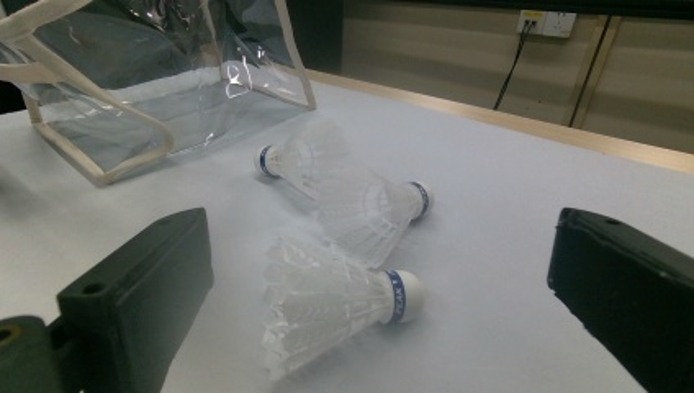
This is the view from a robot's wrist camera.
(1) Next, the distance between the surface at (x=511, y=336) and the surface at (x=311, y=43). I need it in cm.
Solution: 125.4 cm
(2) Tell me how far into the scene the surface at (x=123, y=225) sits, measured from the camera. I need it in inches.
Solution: 10.0 in
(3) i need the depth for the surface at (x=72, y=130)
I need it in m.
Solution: 0.382 m
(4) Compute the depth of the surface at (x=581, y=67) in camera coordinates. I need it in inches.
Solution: 47.6 in
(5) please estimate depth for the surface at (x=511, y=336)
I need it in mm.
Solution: 175 mm
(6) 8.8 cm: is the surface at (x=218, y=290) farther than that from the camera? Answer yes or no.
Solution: yes
